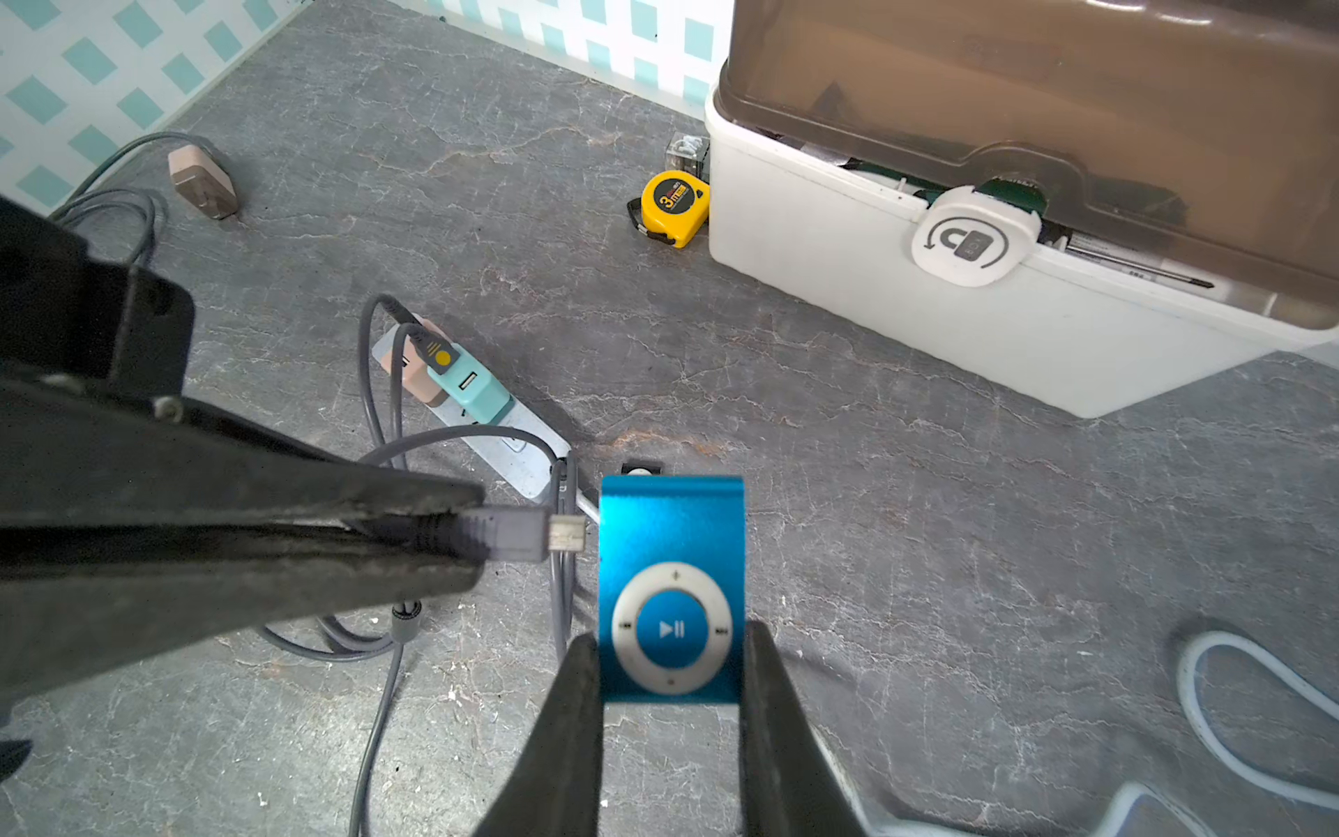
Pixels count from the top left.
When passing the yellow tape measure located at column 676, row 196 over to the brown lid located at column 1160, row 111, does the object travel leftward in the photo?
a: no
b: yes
a
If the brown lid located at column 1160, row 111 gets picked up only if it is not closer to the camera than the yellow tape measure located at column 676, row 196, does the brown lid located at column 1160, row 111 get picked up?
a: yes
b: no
b
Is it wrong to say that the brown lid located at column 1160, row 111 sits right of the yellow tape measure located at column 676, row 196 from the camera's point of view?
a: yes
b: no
b
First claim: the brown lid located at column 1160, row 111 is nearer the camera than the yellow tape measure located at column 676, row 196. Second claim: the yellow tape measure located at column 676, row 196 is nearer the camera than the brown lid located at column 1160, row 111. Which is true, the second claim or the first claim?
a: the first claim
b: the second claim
a
